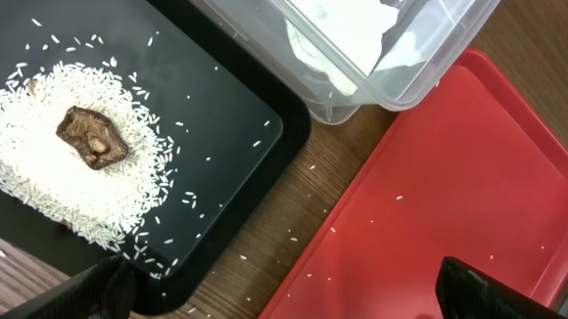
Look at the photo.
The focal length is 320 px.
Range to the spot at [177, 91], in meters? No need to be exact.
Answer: 0.25 meters from the camera.
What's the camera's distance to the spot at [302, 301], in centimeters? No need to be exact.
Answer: Somewhere near 29 centimeters.
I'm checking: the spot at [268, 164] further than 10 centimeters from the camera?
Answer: yep
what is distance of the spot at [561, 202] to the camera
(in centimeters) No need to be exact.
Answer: 38 centimeters from the camera.
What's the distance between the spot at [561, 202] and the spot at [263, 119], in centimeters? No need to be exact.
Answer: Around 38 centimeters.
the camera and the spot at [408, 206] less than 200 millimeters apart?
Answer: nope
